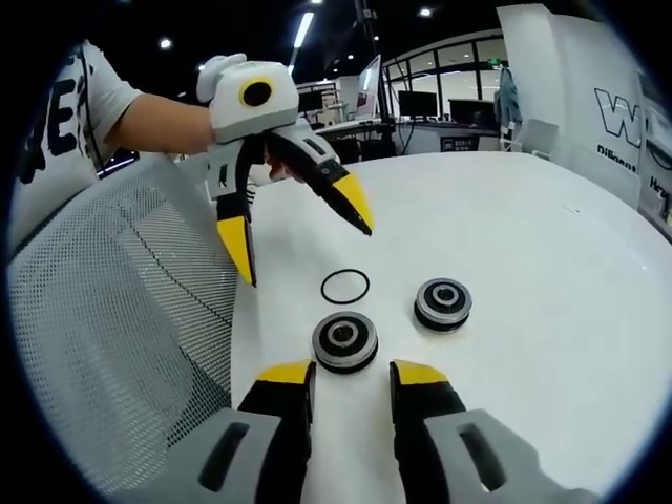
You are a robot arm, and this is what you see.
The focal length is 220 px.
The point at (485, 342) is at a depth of 0.13 meters.
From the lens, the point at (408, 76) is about 3.27 meters away.
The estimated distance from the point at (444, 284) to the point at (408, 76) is 4.99 meters.
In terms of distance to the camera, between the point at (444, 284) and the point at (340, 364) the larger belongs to the point at (444, 284).
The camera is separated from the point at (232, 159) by 0.15 meters.
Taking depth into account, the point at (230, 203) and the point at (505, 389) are 0.23 meters apart.
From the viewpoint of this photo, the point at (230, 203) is 0.14 meters away.
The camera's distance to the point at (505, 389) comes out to 0.10 meters.
